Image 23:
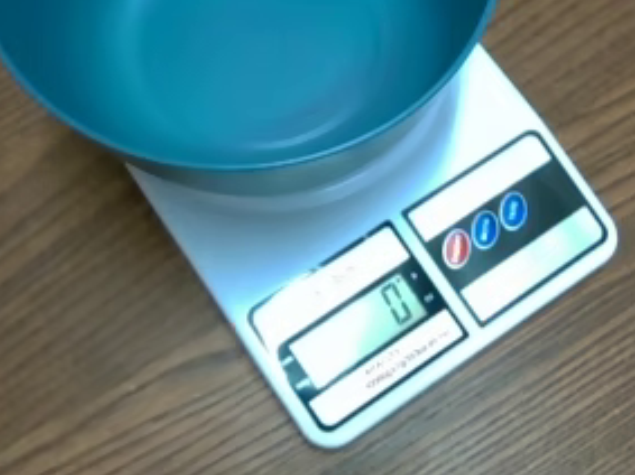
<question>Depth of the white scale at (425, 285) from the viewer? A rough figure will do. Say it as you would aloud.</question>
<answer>twenty-eight centimetres</answer>
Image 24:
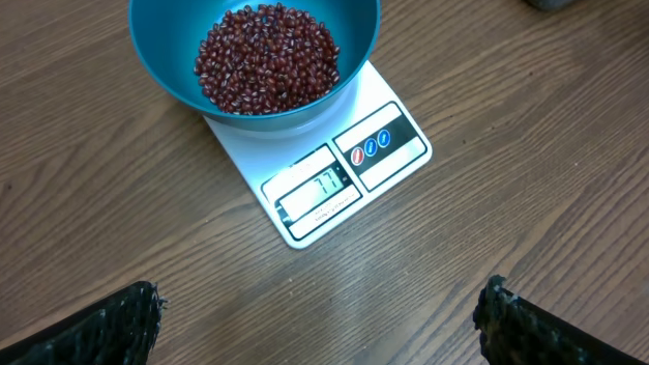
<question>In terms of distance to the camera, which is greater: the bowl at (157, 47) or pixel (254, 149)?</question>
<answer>pixel (254, 149)</answer>
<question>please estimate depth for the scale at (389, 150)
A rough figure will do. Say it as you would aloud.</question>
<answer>twenty-nine centimetres</answer>
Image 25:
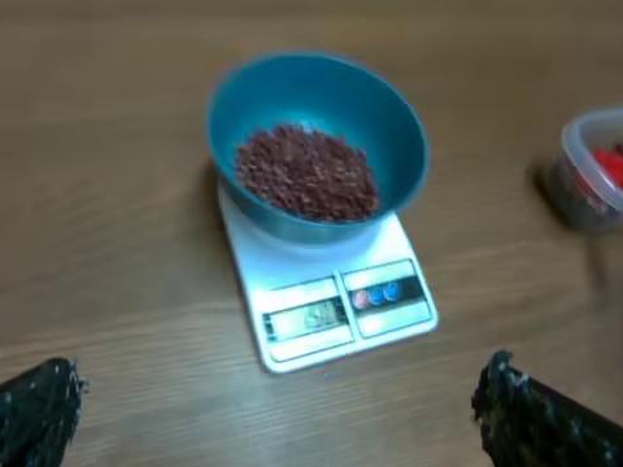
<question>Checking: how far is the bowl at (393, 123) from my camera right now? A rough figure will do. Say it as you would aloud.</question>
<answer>thirty-six centimetres</answer>
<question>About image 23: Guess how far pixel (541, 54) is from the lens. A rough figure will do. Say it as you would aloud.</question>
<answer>thirty-four centimetres</answer>
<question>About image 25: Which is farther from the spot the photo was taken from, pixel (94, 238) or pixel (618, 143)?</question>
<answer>pixel (618, 143)</answer>
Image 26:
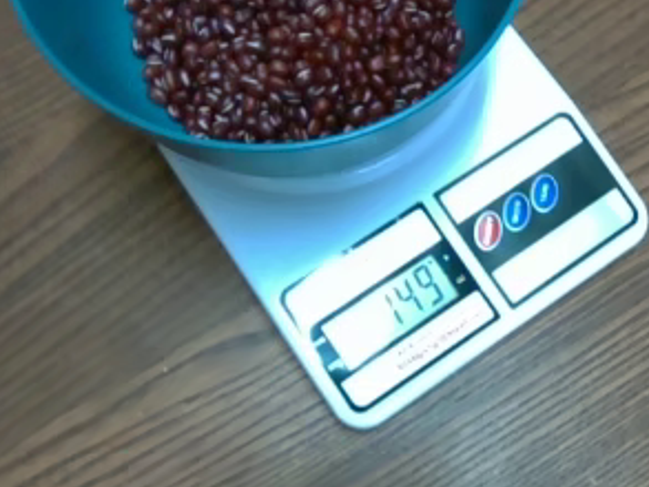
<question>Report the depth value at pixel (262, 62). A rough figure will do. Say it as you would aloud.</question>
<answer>twenty-seven centimetres</answer>
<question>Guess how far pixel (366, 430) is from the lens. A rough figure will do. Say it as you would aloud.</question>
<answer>twenty-eight centimetres</answer>
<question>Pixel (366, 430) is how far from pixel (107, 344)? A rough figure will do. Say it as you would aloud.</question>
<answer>eleven centimetres</answer>
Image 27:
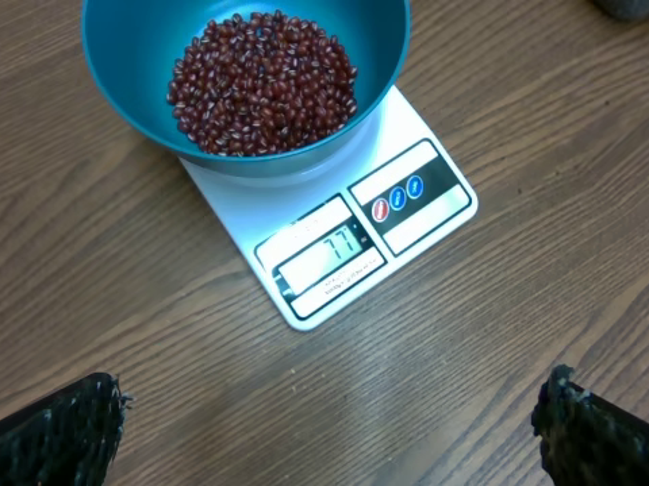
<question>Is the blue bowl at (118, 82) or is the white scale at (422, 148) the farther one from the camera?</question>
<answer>the white scale</answer>
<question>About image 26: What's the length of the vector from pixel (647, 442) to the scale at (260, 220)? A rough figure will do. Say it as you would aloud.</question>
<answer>eighteen centimetres</answer>
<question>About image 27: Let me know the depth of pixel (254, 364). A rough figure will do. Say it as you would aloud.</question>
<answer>twenty-eight centimetres</answer>
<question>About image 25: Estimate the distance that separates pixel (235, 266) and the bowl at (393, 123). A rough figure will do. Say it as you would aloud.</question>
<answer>eighteen centimetres</answer>
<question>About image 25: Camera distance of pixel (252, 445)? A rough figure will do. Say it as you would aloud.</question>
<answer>twenty-nine centimetres</answer>
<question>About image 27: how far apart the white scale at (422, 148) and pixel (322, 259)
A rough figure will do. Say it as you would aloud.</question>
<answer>ten centimetres</answer>
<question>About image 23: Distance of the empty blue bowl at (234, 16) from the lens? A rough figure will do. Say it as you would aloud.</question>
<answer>thirty centimetres</answer>
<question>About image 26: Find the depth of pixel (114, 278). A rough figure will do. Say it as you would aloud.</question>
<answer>thirty-one centimetres</answer>
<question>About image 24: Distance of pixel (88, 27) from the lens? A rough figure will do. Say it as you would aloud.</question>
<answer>thirty-three centimetres</answer>
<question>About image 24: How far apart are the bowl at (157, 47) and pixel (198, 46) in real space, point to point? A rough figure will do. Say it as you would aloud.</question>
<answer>five centimetres</answer>
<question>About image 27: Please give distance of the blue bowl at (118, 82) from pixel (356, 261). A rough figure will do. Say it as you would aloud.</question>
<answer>seventeen centimetres</answer>
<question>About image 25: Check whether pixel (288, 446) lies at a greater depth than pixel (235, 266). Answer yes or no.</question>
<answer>no</answer>
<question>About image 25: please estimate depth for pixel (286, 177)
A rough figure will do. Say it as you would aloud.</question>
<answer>thirty-four centimetres</answer>
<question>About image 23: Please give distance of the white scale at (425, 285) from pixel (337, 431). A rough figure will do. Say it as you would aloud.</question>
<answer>seven centimetres</answer>
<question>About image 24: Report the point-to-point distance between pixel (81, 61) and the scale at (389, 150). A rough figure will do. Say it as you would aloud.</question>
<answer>thirty-one centimetres</answer>
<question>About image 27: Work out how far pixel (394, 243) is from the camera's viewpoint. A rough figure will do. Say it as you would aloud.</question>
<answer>twenty-nine centimetres</answer>
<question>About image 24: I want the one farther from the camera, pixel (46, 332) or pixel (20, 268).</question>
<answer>pixel (20, 268)</answer>
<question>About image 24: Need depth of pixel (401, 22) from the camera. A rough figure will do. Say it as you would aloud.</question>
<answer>thirty-five centimetres</answer>
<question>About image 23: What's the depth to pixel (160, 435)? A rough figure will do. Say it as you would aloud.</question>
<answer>twenty-nine centimetres</answer>
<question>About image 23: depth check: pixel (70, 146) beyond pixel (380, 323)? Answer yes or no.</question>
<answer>yes</answer>
